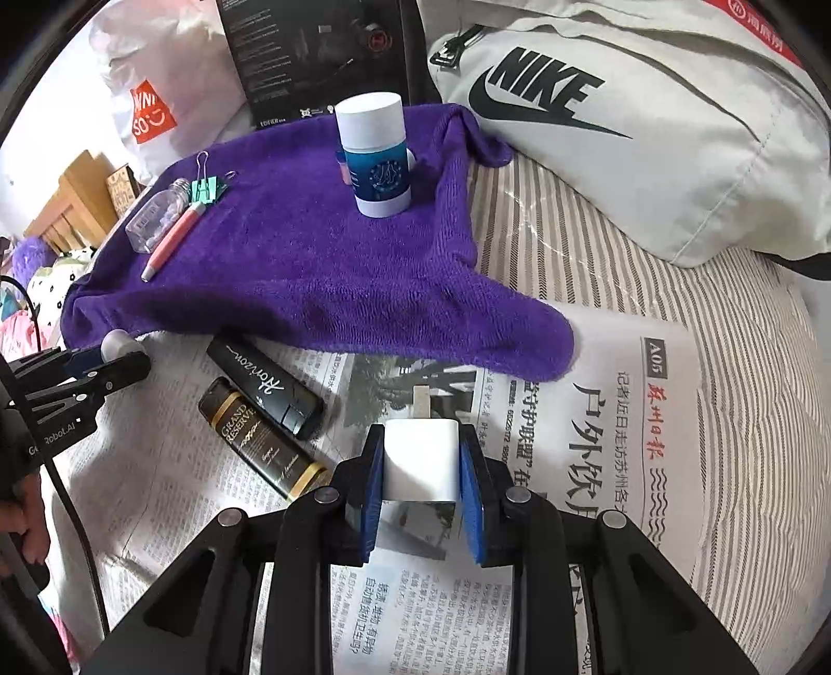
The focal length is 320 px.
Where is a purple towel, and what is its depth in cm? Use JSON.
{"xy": [284, 261], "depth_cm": 17.5}
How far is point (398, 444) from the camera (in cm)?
10.0
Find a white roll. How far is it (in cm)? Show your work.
Pixel: (419, 448)
Opposite edges: (384, 459), (459, 460)
Apparent size = √((459 - 384)² + (460 - 459)²) = 75 px
True size ≈ 2.4 cm
Distance from the camera = focal length × true size / apparent size = 320 × 2.4 / 75 = 10.2 cm
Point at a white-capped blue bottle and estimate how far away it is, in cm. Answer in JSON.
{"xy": [370, 120], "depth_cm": 12.6}
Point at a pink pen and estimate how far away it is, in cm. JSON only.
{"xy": [169, 244], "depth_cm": 19.2}
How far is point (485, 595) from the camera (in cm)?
9.4
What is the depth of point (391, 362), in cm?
14.4
